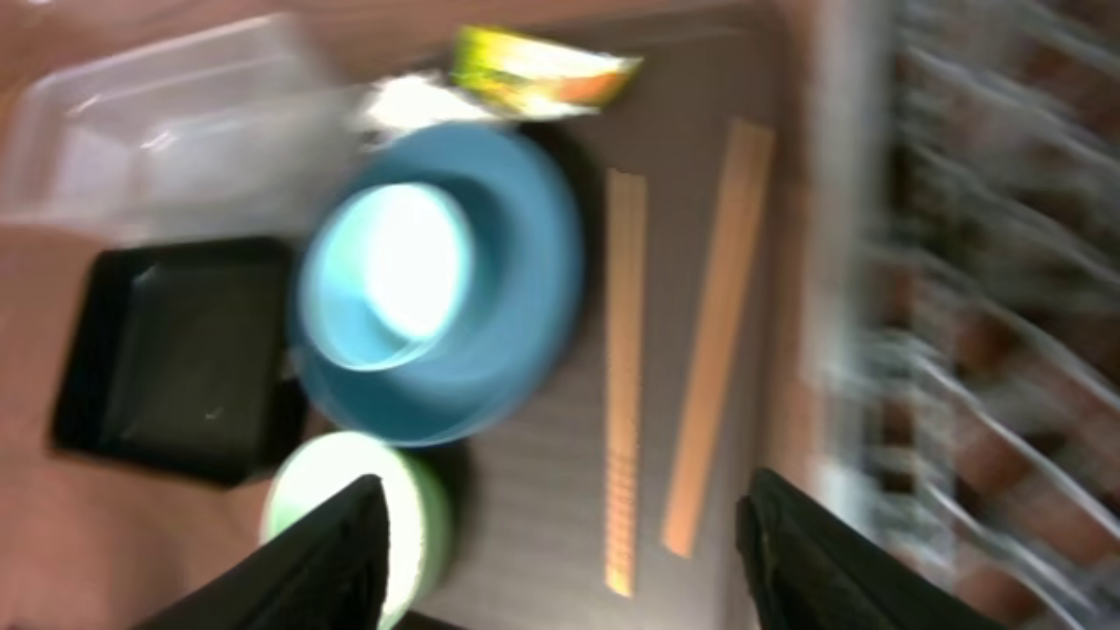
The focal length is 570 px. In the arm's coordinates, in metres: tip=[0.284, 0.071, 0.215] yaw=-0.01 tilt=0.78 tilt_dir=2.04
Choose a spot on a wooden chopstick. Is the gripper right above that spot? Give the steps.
Wooden chopstick: at (744, 177)
Going straight down, the gripper lands at: (736, 477)
Offset right in the image ≈ 0.015 m
Offset up in the image ≈ 0.164 m
Image right, in the arm's axes = (cos(yaw), sin(yaw)) = (cos(-0.01), sin(-0.01)) = (1.000, -0.010)
Image up, in the arm's axes = (-sin(yaw), cos(yaw)) = (0.010, 1.000)
Move = offset right × image right + offset up × image up = 0.015 × (1.000, -0.010) + 0.164 × (0.010, 1.000) = (0.017, 0.164) m
New position = tip + move = (0.284, 0.071) + (0.017, 0.164) = (0.301, 0.235) m
Distance to move = √(0.017² + 0.164²) = 0.165 m
Lined up (within 0.02 m)? 0.165 ≥ 0.02, so no
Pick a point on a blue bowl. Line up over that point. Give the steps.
Blue bowl: at (429, 401)
Going straight down, the gripper lands at: (736, 477)
Offset right in the image ≈ -0.181 m
Offset up in the image ≈ 0.042 m
Image right, in the arm's axes = (cos(yaw), sin(yaw)) = (cos(-0.01), sin(-0.01)) = (1.000, -0.010)
Image up, in the arm's axes = (-sin(yaw), cos(yaw)) = (0.010, 1.000)
Move = offset right × image right + offset up × image up = -0.181 × (1.000, -0.010) + 0.042 × (0.010, 1.000) = (-0.181, 0.044) m
New position = tip + move = (0.284, 0.071) + (-0.181, 0.044) = (0.103, 0.115) m
Distance to move = √((-0.181)² + 0.044²) = 0.186 m
Lined up to begin with (within 0.02 m)? 0.186 ≥ 0.02, so no
